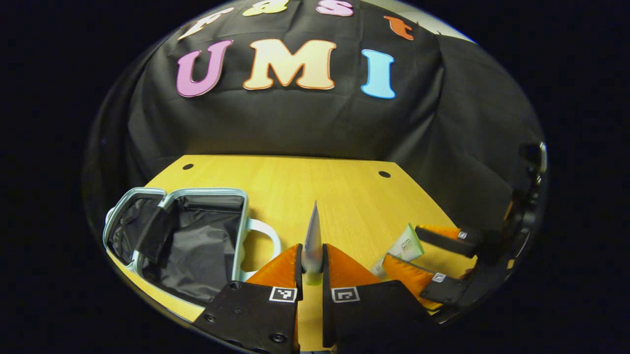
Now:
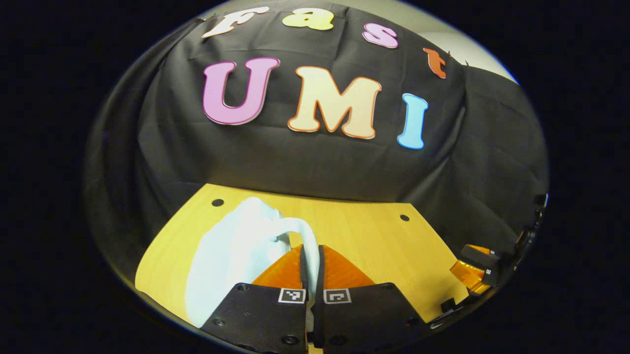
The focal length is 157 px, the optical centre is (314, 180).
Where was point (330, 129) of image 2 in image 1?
[284, 83]
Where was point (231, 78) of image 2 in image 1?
[197, 62]
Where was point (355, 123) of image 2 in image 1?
[309, 76]
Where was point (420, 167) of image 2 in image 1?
[397, 119]
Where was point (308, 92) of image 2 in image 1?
[260, 57]
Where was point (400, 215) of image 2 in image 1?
[379, 171]
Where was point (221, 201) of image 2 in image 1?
[191, 165]
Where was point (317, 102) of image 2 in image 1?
[269, 64]
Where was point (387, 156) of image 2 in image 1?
[352, 105]
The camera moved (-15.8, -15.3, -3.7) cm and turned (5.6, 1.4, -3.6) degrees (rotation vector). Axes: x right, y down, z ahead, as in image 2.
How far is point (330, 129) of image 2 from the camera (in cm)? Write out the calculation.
In image 1: (284, 83)
Lens distortion: too large to triangulate
Depth: about 54.9 cm
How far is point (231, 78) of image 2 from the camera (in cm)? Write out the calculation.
In image 1: (197, 62)
Lens distortion: too large to triangulate
Depth: about 40.1 cm
